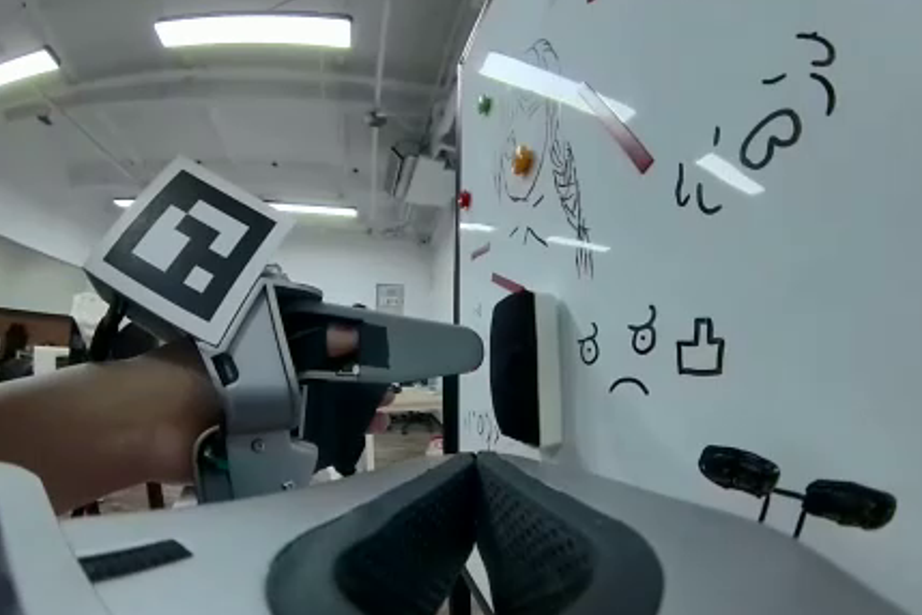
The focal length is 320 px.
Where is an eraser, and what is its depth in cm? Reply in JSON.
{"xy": [516, 370], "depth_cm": 23.2}
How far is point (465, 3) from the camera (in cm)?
166.2
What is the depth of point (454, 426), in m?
0.460
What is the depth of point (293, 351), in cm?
13.0
